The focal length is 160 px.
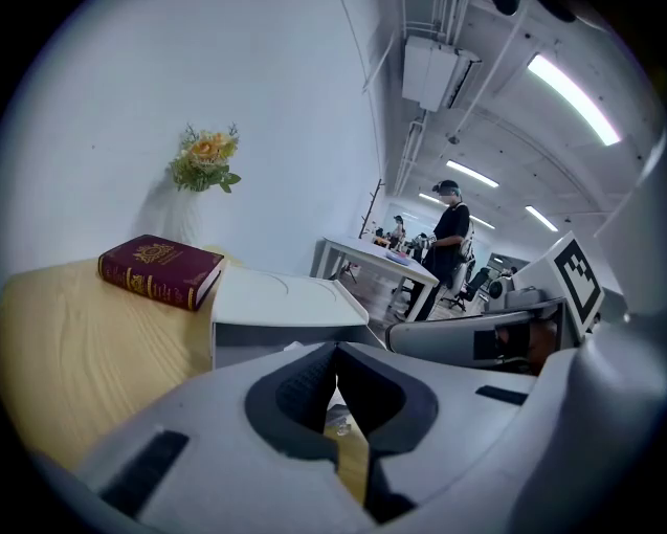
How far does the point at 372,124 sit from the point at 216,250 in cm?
193.4

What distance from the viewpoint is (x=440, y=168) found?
2.985 metres

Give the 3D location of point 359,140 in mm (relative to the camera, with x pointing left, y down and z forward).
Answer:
(-250, -1198, 1257)

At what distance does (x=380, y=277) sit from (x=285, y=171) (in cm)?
320.5

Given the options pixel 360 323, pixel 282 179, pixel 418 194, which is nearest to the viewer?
pixel 360 323

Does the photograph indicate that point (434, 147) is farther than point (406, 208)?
No

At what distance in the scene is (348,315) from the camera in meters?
0.265

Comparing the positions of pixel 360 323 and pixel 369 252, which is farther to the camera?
pixel 369 252

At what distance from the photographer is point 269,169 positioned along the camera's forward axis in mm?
546

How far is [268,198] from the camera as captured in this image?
0.615 m

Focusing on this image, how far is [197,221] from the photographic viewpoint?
0.288m

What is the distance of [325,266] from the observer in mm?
1379

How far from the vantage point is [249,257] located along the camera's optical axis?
649 mm

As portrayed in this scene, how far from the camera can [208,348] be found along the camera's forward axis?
16.7 centimetres

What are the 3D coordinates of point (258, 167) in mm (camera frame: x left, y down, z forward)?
(275, -367, 490)

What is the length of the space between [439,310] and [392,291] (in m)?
1.126

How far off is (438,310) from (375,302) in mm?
1661

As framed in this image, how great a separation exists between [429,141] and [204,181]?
3.836 meters

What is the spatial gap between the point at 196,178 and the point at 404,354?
1.362ft

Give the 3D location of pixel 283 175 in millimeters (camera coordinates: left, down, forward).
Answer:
(224, -410, 631)

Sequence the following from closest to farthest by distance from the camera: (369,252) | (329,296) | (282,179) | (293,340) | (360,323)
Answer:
1. (293,340)
2. (360,323)
3. (329,296)
4. (282,179)
5. (369,252)

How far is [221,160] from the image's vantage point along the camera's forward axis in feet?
0.808

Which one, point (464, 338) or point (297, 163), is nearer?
point (464, 338)
